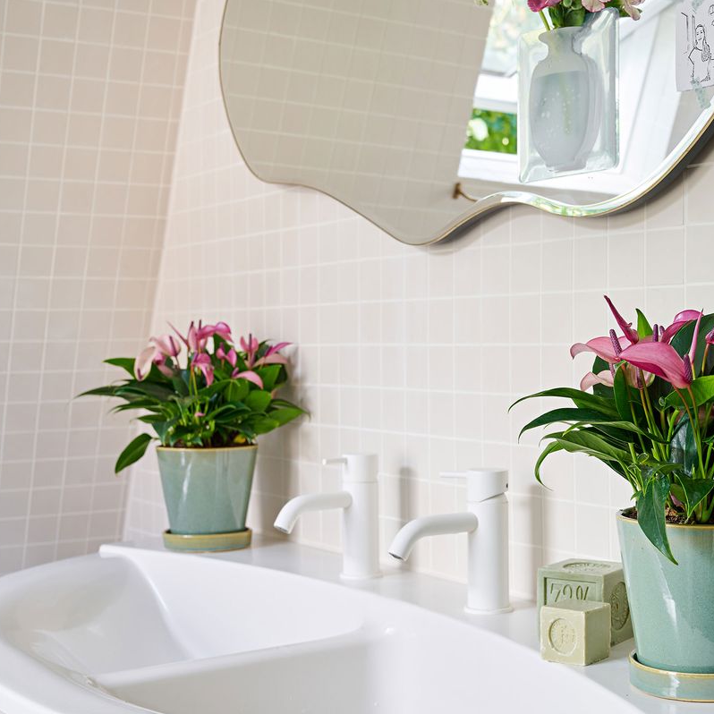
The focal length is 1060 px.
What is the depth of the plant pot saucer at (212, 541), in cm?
167.0
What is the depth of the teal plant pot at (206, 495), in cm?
166.9
